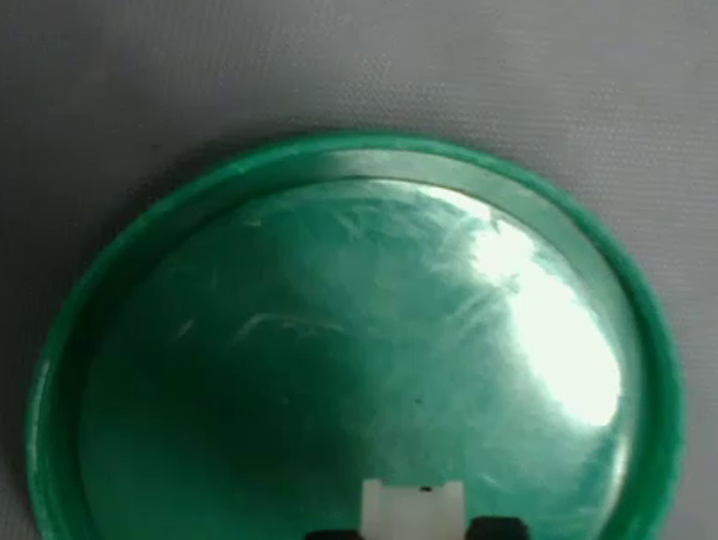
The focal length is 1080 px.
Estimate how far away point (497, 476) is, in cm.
15.5
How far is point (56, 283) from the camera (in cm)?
14.3
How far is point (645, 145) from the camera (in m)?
0.14
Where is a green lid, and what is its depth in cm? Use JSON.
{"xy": [325, 403], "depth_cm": 14.9}
